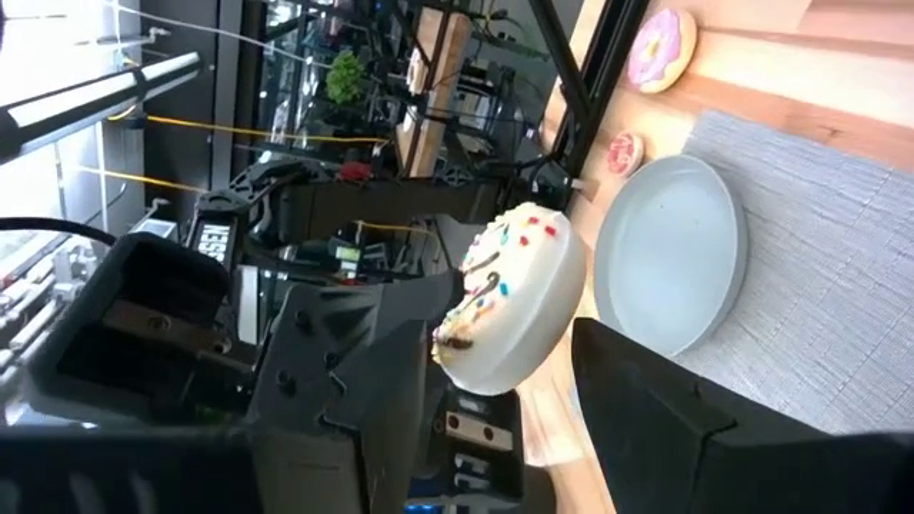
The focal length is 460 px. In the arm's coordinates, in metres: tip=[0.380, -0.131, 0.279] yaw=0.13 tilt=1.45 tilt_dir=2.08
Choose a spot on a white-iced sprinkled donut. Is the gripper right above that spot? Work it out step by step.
White-iced sprinkled donut: pixel (517, 291)
Where the gripper would land: (503, 342)
Offset right in the image ≈ 0.021 m
Offset up in the image ≈ -0.004 m
Image right, in the arm's axes = (cos(yaw), sin(yaw)) = (cos(0.13), sin(0.13)) = (0.992, 0.130)
Image up, in the arm's axes = (-sin(yaw), cos(yaw)) = (-0.130, 0.992)
Move = offset right * image right + offset up * image up = 0.021 * (0.992, 0.130) + (-0.004) * (-0.130, 0.992) = (0.021, -0.001) m
Goal = tip + move = (0.380, -0.131) + (0.021, -0.001) = (0.401, -0.132) m
Distance to move = sqrt(0.021^2 + (-0.001)^2) = 0.021 m
Lined up (within 0.02 m)? 0.021 >= 0.02, so no
